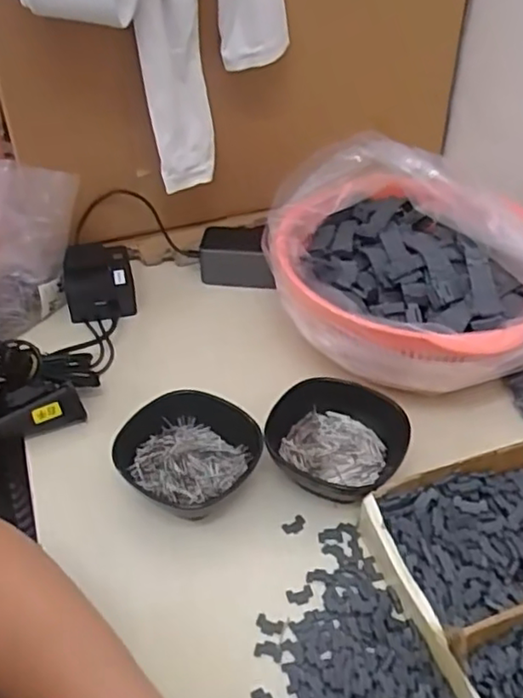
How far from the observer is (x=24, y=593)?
14.27 inches

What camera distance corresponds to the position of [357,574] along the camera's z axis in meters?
0.48

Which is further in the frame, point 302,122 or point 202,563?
point 302,122

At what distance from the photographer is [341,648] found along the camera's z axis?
1.431 ft

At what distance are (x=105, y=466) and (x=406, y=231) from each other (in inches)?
14.39

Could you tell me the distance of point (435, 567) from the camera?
0.46 m

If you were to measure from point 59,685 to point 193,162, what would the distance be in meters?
0.51

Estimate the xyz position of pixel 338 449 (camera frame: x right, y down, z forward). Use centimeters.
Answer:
(6.3, 8.3, 54.4)

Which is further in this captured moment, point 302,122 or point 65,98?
point 302,122

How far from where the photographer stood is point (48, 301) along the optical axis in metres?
0.67

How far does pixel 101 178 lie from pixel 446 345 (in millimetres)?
411

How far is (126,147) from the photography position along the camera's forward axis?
2.167 feet

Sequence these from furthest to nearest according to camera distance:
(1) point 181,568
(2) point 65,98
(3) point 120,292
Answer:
(3) point 120,292
(2) point 65,98
(1) point 181,568

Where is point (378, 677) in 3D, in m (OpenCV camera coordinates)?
(0.072, 0.203, 0.414)

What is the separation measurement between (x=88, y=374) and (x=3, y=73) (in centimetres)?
30.1

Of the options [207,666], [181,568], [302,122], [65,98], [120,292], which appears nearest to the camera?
[207,666]

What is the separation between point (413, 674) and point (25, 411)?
1.170 ft

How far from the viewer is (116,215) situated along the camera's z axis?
0.73 m

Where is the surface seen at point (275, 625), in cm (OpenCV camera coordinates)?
(0.9, 18.8, 44.9)

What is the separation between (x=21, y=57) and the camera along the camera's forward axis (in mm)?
573

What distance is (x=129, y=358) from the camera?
666mm

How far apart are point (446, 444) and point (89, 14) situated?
1.564 ft

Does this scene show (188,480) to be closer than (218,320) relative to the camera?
Yes
